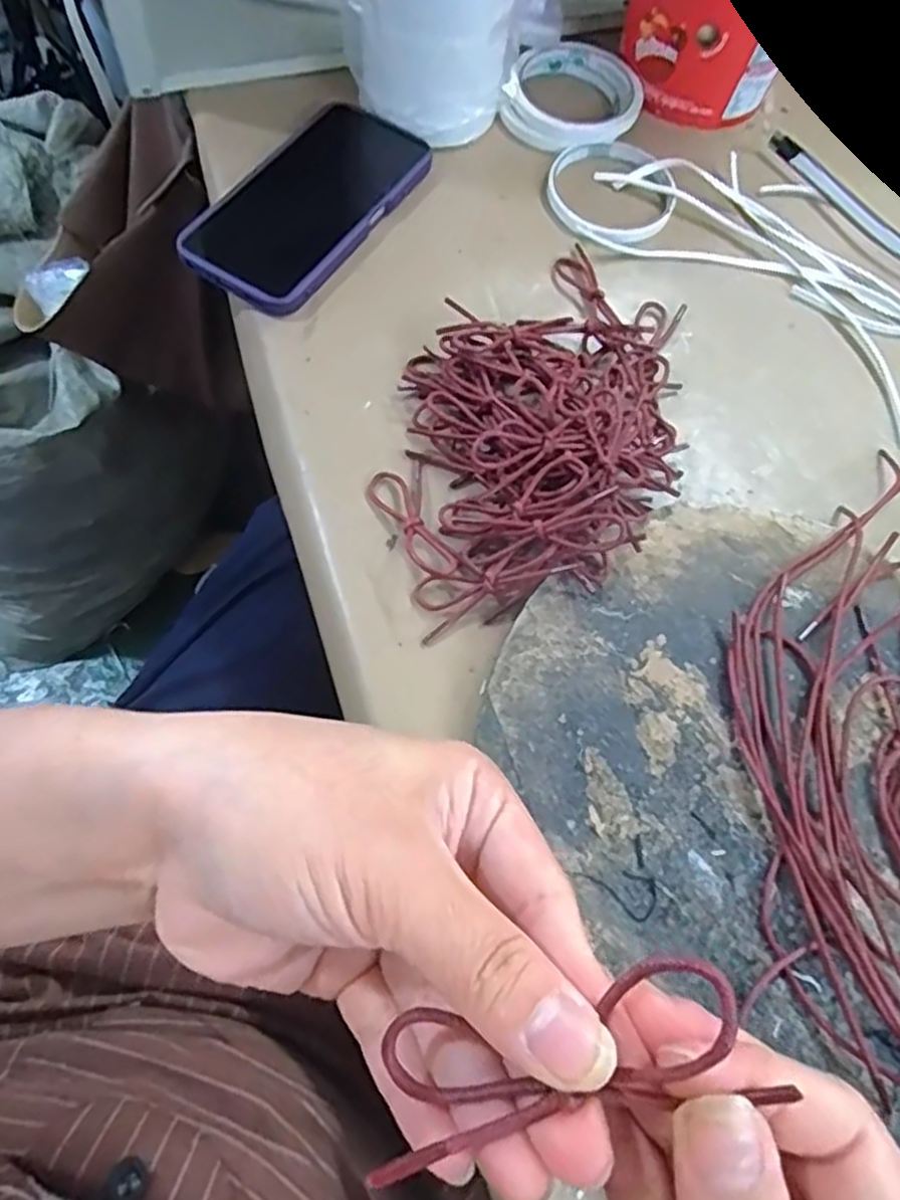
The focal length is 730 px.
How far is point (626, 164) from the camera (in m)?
0.467
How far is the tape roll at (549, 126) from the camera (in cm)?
49.8
